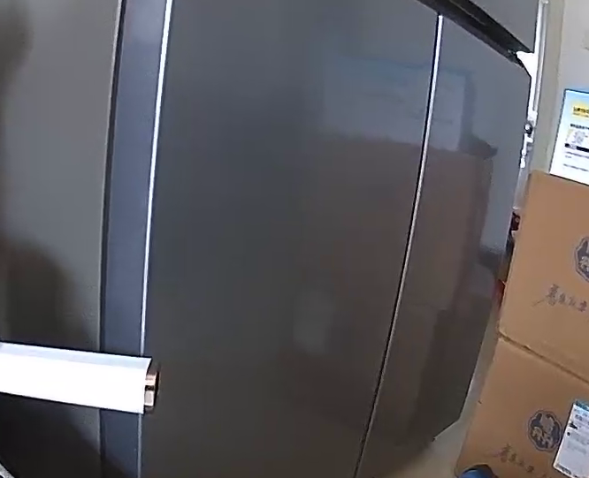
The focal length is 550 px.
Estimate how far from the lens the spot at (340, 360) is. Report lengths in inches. about 26.5 in
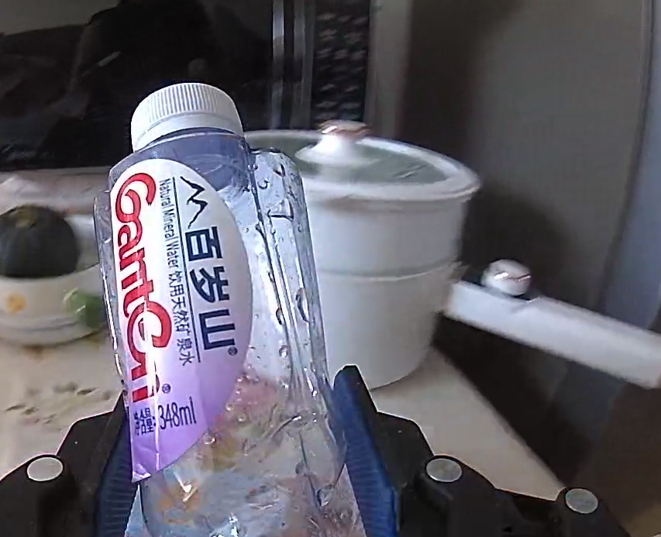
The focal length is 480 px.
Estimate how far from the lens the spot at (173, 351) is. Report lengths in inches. about 3.7 in
